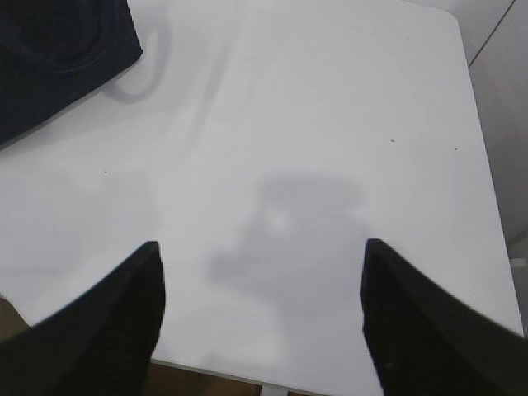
Q: What about the bag at <63, 47>, within 0.5 meters of the jaw tips? Return a boolean.
A: True
